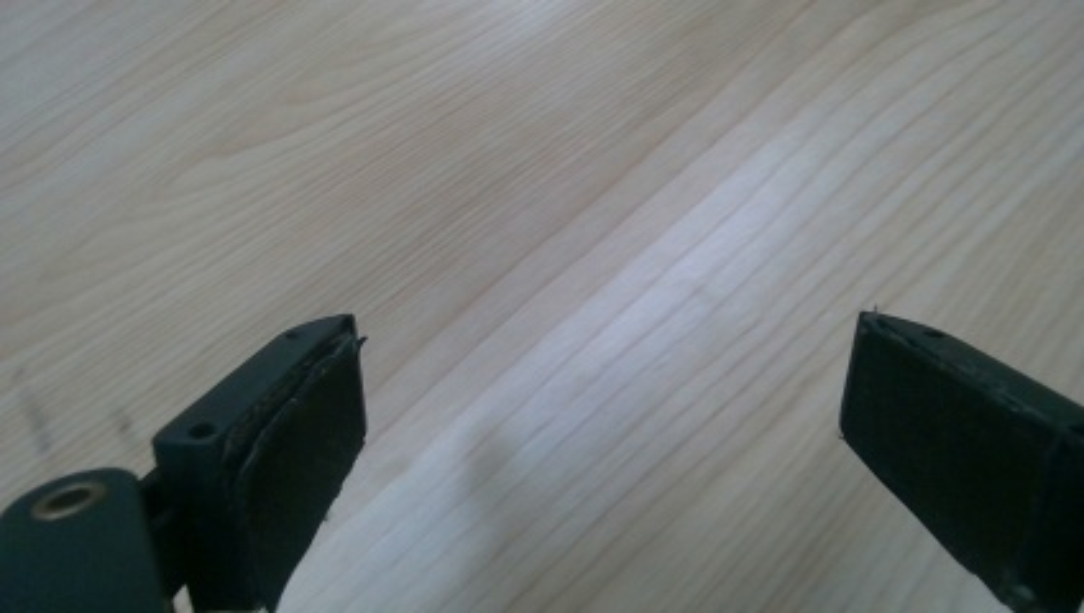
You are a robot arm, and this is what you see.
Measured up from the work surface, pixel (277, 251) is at 0.0 cm.
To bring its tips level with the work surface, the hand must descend 3.3 cm.
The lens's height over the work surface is 14.2 cm.
